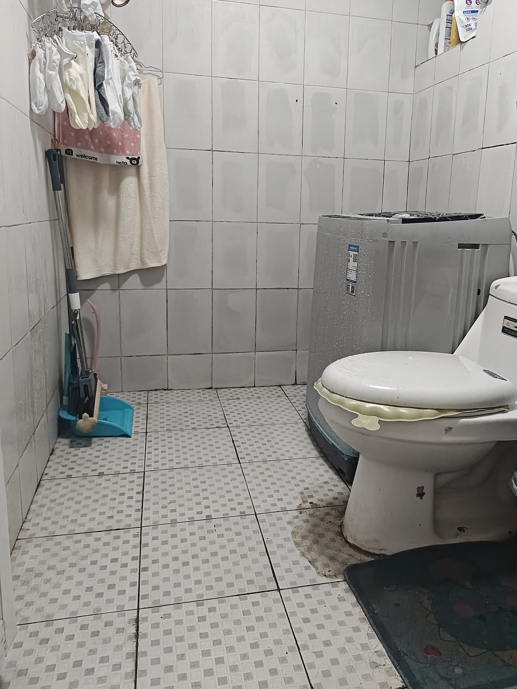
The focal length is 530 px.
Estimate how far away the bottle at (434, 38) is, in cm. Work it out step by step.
Edge pixels: (435, 18), (432, 57)
Actual size ~ 17.1 cm
Size in pixels = sqrt((435 - 432)**2 + (57 - 18)**2) = 39 px
Depth = focal length * actual size / size in pixels = 530 * 17.1 / 39 = 232.4 cm
